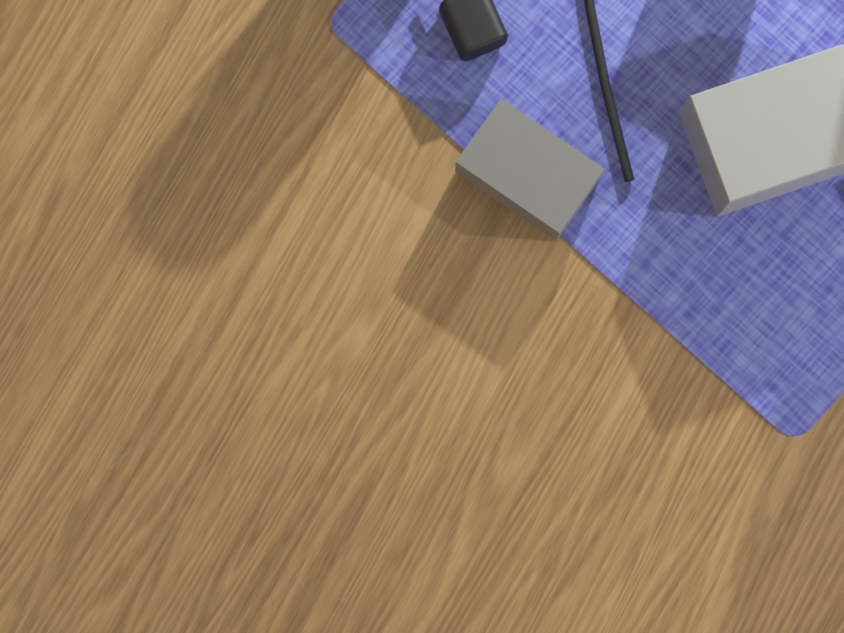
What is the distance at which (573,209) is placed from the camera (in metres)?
1.213

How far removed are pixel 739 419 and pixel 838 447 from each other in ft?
0.211

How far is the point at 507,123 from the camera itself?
4.002 feet

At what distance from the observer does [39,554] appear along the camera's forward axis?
1.216 m

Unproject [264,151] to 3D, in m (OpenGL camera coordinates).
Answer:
(-0.101, 0.106, -1.250)

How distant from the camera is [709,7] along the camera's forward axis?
1261mm

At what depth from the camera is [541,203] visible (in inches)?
47.76

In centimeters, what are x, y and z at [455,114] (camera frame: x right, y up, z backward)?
(2.1, 12.9, -125.1)

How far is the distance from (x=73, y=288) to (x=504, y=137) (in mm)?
289

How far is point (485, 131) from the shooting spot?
1.219 m

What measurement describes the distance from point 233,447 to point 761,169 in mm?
370

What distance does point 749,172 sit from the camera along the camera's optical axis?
119.6 cm

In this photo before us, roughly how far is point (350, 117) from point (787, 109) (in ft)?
0.904

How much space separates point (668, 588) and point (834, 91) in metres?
0.325

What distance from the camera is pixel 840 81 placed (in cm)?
120.3

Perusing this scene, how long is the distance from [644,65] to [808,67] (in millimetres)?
109

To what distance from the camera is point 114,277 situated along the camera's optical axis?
1.239m

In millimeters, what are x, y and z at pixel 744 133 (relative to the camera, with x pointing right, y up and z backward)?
(198, 112, -1199)
